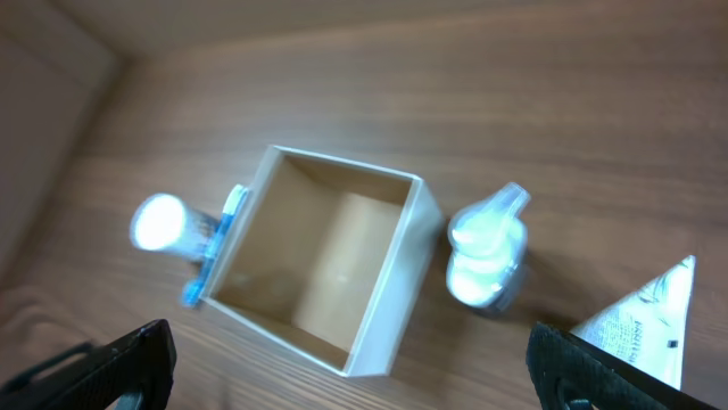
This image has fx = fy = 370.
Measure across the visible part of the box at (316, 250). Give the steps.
Physical span ≈ 21.4 cm
Edges: (235, 219), (417, 290)
Apparent span = √((417 - 235)² + (290 - 219)²) = 195 px
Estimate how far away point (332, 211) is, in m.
0.484
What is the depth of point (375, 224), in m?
0.452
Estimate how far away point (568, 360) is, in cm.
8.0
